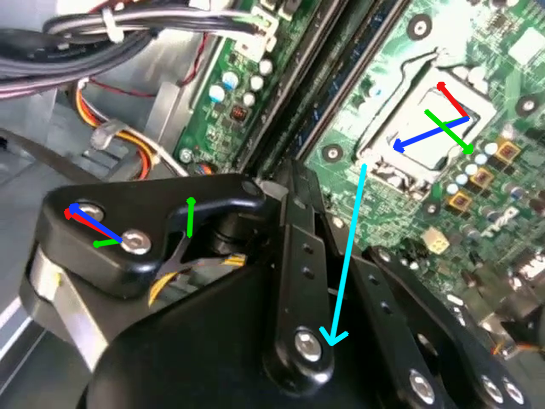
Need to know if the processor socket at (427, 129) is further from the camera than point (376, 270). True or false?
True
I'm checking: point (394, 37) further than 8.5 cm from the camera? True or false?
True
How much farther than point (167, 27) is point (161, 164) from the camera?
About 9.1 cm
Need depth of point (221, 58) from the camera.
About 16.8 cm
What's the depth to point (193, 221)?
About 9.8 cm
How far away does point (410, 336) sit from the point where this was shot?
About 8.0 cm
